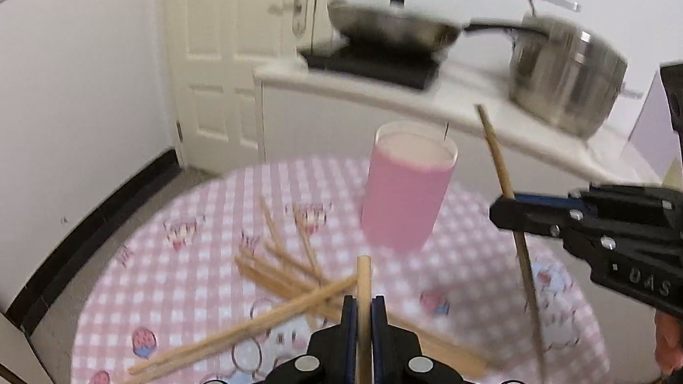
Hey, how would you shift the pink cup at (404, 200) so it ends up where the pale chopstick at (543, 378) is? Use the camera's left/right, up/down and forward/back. 13.0 cm to the right, 16.4 cm down and 5.3 cm back
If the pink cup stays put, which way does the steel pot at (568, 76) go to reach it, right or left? left
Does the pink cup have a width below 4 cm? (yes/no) no
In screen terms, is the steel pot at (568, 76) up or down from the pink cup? up
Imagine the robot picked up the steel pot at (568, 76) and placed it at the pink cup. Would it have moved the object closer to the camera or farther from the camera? closer
